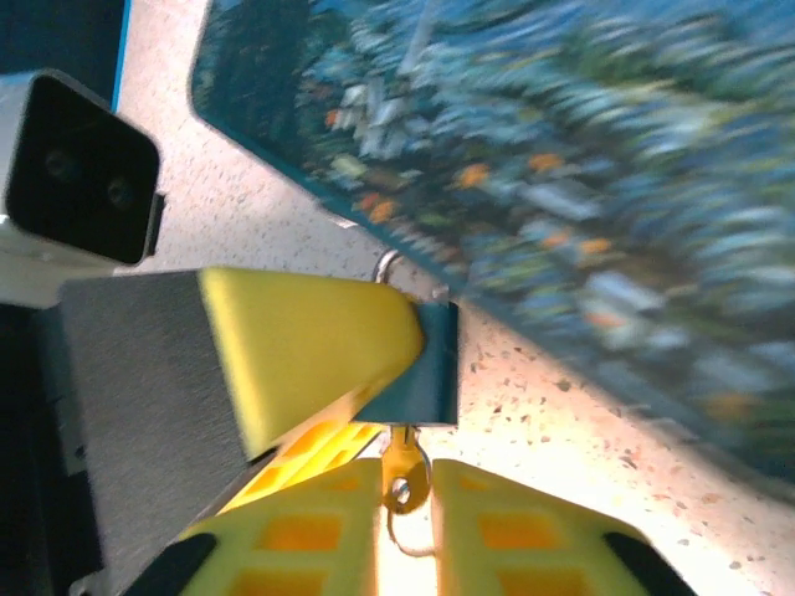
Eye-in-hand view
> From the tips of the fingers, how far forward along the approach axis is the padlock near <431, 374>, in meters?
0.012 meters.
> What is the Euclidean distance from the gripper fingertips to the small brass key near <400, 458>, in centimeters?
0.5 centimeters.
